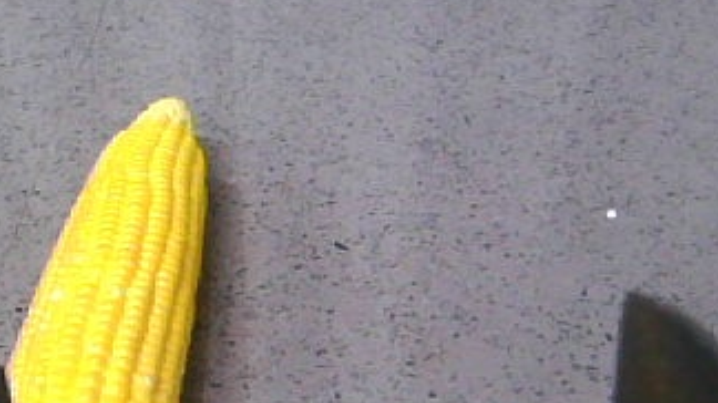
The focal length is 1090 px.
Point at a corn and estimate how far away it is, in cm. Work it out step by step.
Location: (100, 350)
Edges: (36, 296), (191, 323)
Size in pixels = √((191 - 36)² + (323 - 296)²) = 157 px
Real size ≈ 4.8 cm
Depth = focal length × real size / size in pixels = 1090 × 4.8 / 157 = 33.3 cm
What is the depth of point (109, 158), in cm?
39.2
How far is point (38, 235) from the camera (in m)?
0.41
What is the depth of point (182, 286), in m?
0.35
